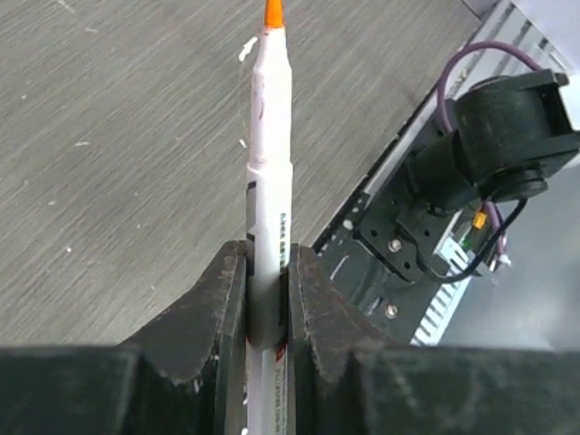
> distance from camera to pixel (208, 51) in mm? Roughly is fine. Tell me briefly.
Close to 457 mm.
> Q: distance between pixel (208, 51) and pixel (377, 289) in mm? Roughly is fine. Tell me briefly.
241 mm or so.
> Calculate the distance from pixel (64, 91) to pixel (560, 309). [mm] Roughly is fine. Tell me briefly.
~493 mm
> Quick one: depth of pixel (377, 289) in mm? Roughly is fine. Tell me briefly.
Approximately 461 mm.
> Camera distance of pixel (415, 158) in mm? Roughly is fine. Tell me briefly.
Pixel (415, 158) sits about 494 mm away.
